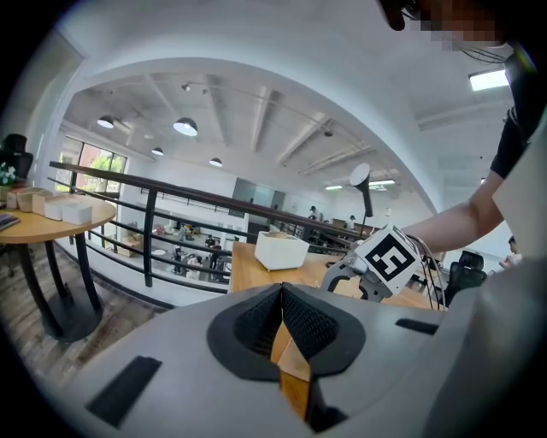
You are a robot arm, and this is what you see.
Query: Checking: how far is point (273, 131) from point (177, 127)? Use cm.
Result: Approx. 317.5 centimeters.
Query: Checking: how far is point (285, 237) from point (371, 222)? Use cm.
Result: Approx. 606.4 centimeters.
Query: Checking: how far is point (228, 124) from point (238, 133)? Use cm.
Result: Approx. 56.6 centimeters.
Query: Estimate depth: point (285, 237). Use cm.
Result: Approx. 63.3 centimeters.
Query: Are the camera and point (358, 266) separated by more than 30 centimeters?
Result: No.
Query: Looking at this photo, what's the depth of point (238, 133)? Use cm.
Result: Approx. 447.9 centimeters.
